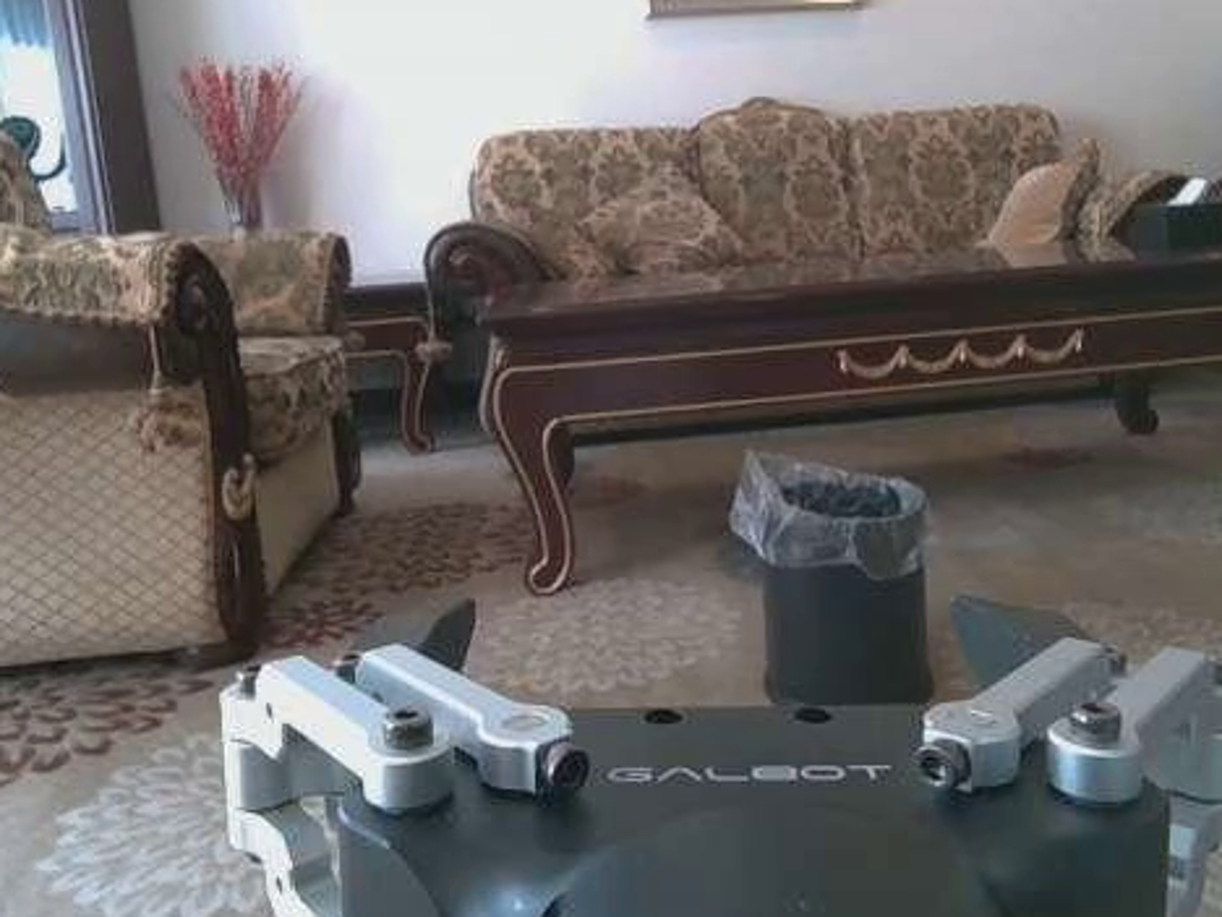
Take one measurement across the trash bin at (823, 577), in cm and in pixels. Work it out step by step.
True size ≈ 20.0 cm
Edge pixels: (763, 580), (922, 573)
Size in the image = sqrt((922 - 763)^2 + (580 - 573)^2) = 159 px
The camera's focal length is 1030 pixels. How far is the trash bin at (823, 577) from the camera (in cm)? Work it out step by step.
Distance from the camera = focal length * true size / size in the image = 1030 * 20.0 / 159 = 129.6 cm
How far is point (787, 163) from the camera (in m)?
3.551
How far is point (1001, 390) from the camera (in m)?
2.950
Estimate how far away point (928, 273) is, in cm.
181.0
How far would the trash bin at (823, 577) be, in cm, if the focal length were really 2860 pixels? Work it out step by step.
Distance from the camera = focal length * true size / size in the image = 2860 * 20.0 / 159 = 359.7 cm
